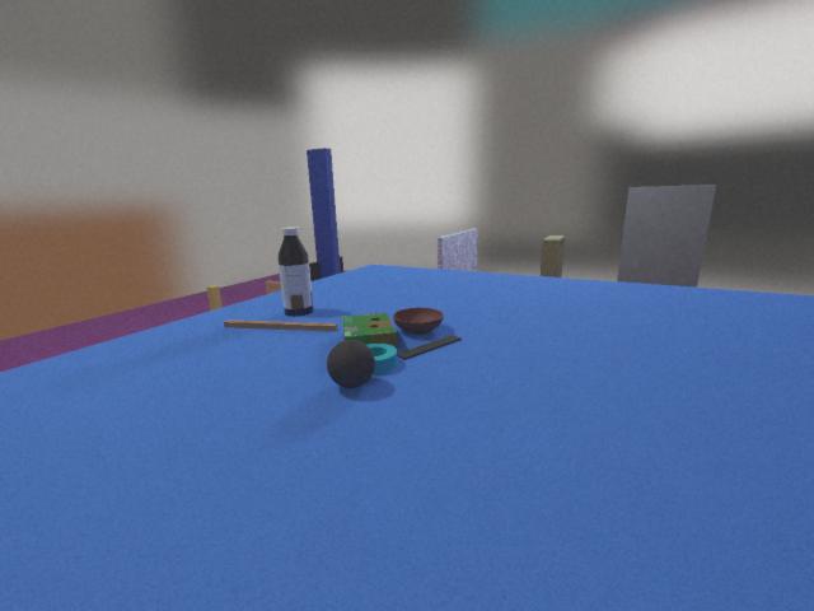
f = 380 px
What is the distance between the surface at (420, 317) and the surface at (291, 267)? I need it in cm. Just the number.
25.7
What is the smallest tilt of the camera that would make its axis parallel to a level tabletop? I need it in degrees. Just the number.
16
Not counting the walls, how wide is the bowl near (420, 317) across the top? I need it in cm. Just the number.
8.1
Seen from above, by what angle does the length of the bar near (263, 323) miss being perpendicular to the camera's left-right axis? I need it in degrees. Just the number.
79
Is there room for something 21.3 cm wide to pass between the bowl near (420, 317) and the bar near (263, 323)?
No
